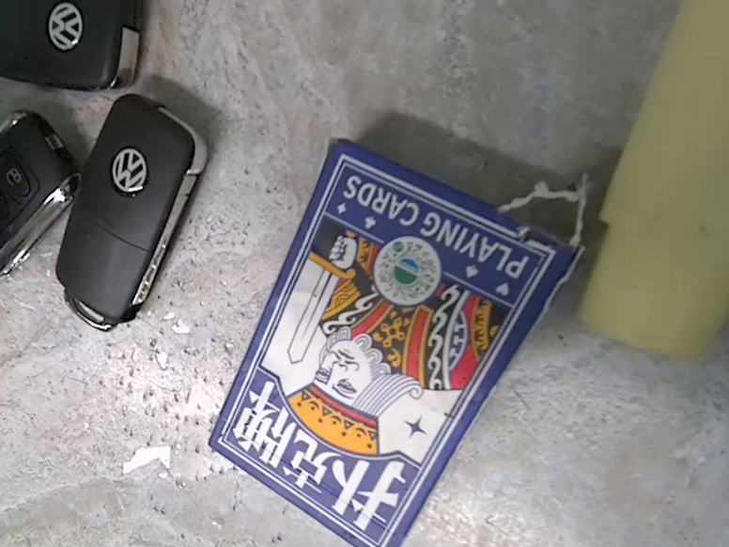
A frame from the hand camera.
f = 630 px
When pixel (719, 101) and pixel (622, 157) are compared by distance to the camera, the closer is pixel (719, 101).
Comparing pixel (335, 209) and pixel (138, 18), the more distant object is pixel (138, 18).
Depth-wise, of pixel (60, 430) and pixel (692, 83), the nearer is pixel (692, 83).
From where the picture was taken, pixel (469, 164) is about 18.5 cm away.
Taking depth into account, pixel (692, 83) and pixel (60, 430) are 19.6 cm apart.
